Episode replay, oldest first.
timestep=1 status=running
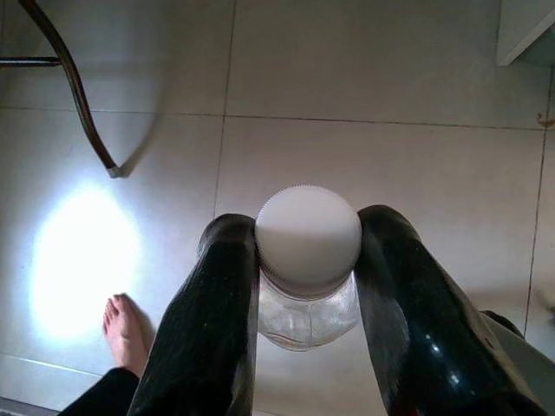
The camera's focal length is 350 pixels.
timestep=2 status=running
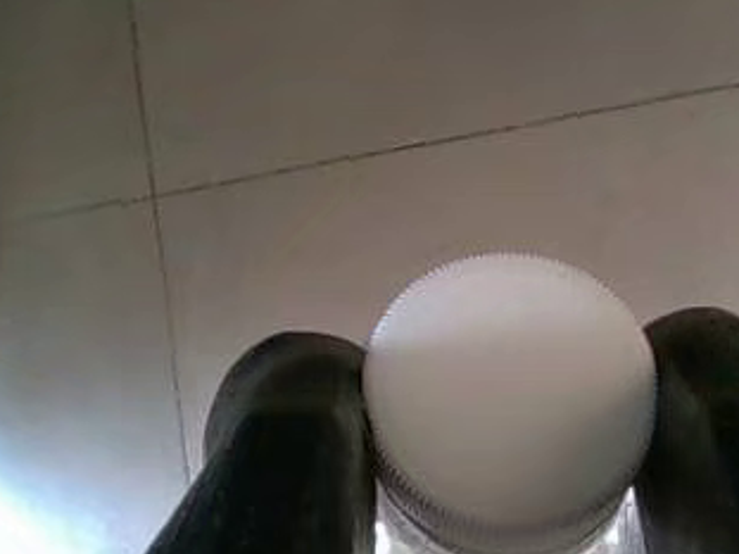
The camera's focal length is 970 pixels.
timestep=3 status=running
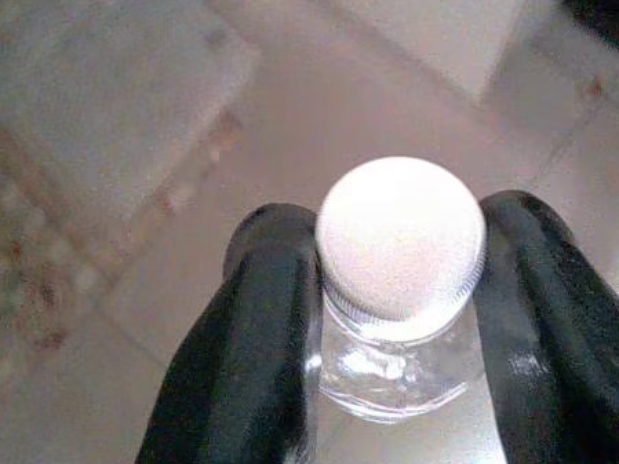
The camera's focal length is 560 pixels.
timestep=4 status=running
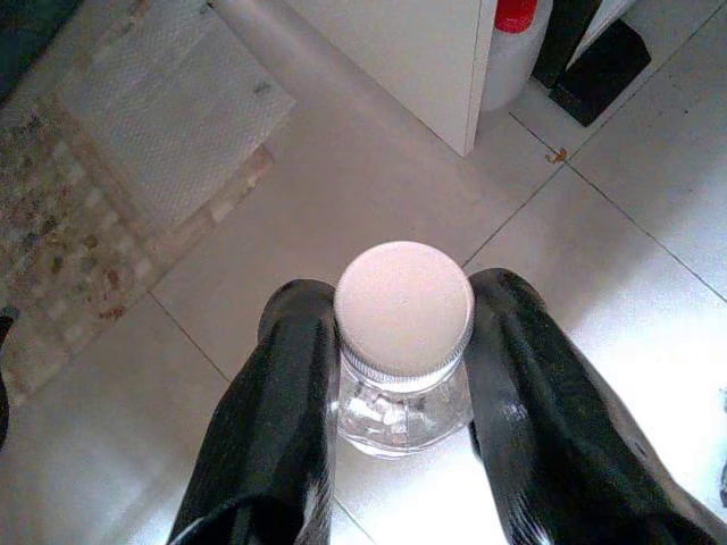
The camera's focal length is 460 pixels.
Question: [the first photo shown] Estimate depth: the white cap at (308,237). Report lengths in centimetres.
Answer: Roughly 8.4 cm

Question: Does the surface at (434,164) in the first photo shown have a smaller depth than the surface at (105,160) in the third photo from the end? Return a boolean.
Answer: True

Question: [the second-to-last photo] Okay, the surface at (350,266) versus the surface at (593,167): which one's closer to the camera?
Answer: The surface at (350,266)

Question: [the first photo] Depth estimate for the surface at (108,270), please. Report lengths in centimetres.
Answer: Roughly 75.7 cm

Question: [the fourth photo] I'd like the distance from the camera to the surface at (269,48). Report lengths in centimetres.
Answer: Roughly 73.5 cm

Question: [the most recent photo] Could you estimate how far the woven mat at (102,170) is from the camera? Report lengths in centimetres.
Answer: Roughly 78.8 cm

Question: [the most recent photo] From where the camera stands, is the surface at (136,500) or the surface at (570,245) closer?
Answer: The surface at (570,245)

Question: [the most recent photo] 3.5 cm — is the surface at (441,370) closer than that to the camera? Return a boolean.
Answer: False

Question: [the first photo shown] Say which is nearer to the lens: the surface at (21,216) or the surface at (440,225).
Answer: The surface at (440,225)

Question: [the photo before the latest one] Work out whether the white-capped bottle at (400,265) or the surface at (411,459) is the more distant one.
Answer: The surface at (411,459)

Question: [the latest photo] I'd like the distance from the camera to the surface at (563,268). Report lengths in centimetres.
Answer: Roughly 64.2 cm

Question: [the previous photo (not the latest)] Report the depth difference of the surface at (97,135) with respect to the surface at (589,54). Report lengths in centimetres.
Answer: Roughly 14.9 cm

